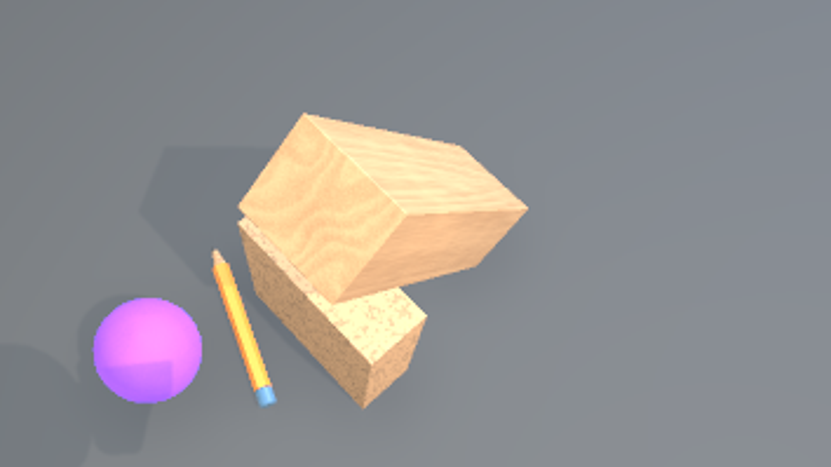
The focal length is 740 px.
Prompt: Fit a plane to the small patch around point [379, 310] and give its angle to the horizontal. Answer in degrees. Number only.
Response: 0

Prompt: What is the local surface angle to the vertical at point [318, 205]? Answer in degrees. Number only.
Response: 51

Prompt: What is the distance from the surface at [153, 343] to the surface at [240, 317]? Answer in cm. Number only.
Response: 6.6

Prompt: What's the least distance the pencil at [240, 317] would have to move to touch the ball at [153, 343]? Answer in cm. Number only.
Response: 2.3

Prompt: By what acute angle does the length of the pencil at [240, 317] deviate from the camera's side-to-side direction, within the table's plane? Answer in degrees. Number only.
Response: 67

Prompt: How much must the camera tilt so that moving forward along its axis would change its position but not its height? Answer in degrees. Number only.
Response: 64

